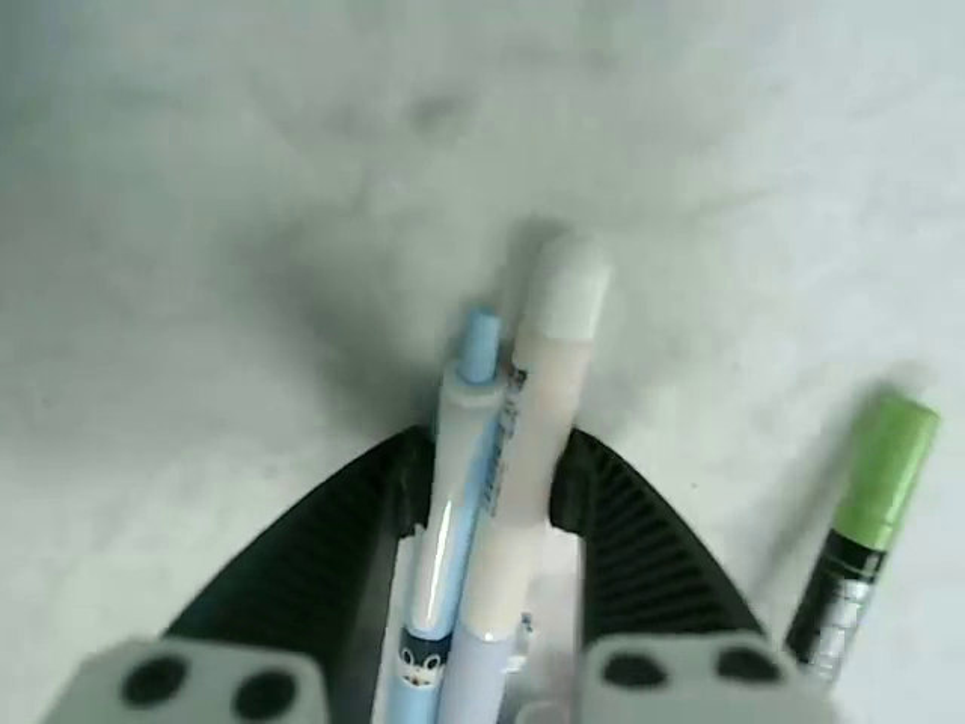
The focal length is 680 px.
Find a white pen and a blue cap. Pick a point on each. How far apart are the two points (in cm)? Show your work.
White pen: at (570, 279), depth ~ 11.2 cm
Blue cap: at (480, 343), depth ~ 11.9 cm
Gap across the image ~ 1.8 cm
Depth gap = 11.9 - 11.2 = 0.7 cm
Straight-line distance = sqrt(gap across the image**2 + depth gap**2) = sqrt(1.8**2 + 0.7**2) = 1.9 cm
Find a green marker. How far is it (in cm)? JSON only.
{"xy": [899, 430], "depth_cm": 12.2}
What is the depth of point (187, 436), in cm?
12.7
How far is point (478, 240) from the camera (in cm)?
11.2
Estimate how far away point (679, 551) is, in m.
0.097
